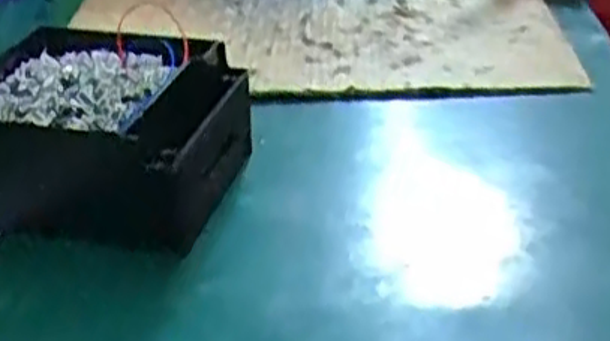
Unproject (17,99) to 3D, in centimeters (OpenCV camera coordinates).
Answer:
(-16.0, -4.0, 48.9)

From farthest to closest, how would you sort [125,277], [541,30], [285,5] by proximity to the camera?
[285,5], [541,30], [125,277]

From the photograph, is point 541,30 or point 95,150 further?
point 541,30

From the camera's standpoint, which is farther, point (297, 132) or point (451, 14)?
point (451, 14)

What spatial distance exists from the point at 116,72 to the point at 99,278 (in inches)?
4.90

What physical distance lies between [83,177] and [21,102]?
0.059 metres

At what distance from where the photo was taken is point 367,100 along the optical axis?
0.634 metres

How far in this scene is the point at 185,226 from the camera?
1.532ft

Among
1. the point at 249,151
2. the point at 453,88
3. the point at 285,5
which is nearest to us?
the point at 249,151

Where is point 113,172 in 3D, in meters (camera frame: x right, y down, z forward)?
(-0.100, 0.001, 0.457)

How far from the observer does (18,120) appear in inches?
18.61

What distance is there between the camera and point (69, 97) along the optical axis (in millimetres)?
482

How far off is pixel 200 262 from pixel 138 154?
6.8 centimetres

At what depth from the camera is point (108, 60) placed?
530 mm

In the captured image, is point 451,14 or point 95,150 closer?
point 95,150

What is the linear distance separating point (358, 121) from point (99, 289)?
234 millimetres

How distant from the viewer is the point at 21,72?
0.510 metres

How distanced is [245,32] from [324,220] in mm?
301

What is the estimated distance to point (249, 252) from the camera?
482 mm

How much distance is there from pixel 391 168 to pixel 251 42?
0.725 feet

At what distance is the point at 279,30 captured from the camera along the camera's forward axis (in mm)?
759

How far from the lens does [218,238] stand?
1.586 feet

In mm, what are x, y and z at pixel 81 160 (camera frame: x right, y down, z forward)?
(-117, -5, 462)
